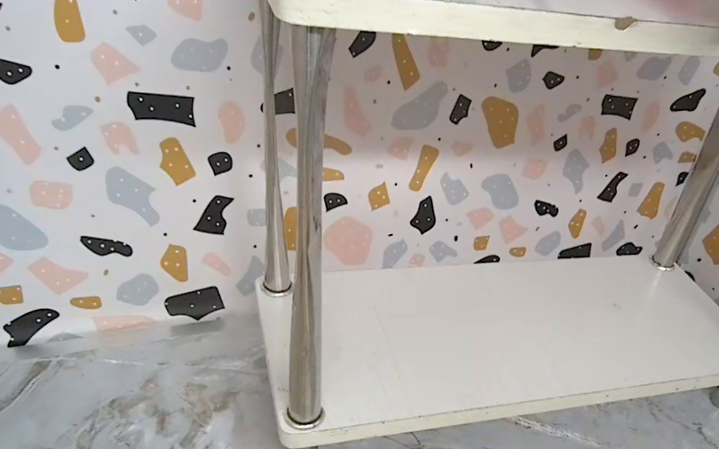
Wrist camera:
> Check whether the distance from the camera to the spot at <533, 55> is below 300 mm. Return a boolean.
False
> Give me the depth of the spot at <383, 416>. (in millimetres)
~461 mm
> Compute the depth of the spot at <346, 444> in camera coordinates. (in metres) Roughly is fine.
~0.52 m
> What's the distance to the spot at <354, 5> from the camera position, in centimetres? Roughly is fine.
~31 cm
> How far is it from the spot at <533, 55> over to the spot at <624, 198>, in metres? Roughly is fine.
~0.26 m
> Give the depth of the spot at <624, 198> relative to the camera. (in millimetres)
~797 mm
